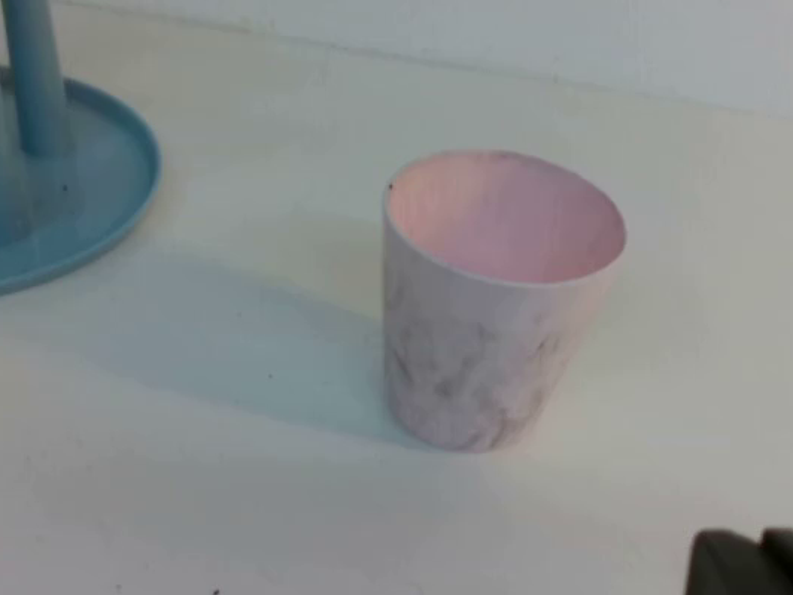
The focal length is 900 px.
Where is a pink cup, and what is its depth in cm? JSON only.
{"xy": [494, 297], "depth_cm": 25.3}
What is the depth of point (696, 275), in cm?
41.8
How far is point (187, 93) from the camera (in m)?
0.488
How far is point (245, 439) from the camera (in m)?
0.306
